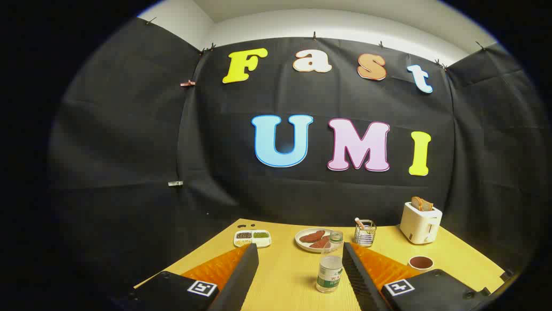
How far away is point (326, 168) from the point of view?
834mm

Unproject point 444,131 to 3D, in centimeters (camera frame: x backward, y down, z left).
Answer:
(-72.1, -23.0, -105.0)

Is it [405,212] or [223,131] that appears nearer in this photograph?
[405,212]

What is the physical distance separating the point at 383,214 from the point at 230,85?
3.970 ft

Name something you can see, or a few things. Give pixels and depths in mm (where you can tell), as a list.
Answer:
- yellow wooden tabletop (289, 306)
- green label (328, 282): 287 mm

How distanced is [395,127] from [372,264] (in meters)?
0.955

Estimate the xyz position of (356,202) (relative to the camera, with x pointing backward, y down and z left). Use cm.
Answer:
(-79.6, 27.4, -40.5)

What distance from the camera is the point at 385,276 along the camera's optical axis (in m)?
0.063

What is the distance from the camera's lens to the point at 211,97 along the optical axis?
0.960 m

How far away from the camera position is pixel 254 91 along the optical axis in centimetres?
92.1

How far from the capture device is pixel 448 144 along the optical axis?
71.3 cm

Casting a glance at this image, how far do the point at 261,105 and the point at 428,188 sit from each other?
111.6 centimetres

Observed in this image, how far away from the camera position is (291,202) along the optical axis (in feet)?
2.816

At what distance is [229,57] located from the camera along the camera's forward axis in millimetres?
963

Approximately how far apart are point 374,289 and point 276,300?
393mm

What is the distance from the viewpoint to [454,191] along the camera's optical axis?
2.141ft

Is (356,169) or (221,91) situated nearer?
(356,169)

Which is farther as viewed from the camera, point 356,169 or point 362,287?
point 356,169
